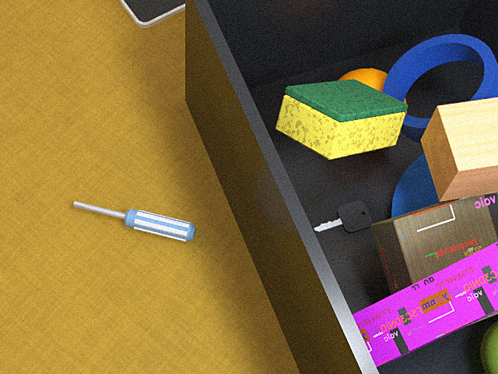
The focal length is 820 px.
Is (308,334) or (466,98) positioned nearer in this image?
(308,334)

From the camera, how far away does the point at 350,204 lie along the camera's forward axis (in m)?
0.732

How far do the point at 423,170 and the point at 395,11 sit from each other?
5.93 inches

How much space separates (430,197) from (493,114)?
0.516 feet

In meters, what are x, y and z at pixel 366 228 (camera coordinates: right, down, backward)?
(0.104, 0.037, -0.726)

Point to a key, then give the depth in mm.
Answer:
(349, 218), 726 mm

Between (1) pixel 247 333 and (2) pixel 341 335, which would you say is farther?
(1) pixel 247 333

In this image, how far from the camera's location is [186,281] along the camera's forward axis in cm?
69.7

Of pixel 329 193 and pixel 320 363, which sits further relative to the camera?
pixel 329 193

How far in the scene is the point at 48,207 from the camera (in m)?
0.718

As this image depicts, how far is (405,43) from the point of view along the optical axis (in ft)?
2.686

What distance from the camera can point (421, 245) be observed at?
2.021 feet

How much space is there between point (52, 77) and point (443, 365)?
1.440 ft

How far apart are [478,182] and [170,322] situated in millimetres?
272

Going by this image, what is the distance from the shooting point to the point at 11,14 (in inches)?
31.69

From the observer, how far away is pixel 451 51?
68.7 centimetres

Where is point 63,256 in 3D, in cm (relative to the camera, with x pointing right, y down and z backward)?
(-15.8, 5.9, -69.9)

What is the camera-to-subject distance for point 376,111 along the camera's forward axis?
618 mm
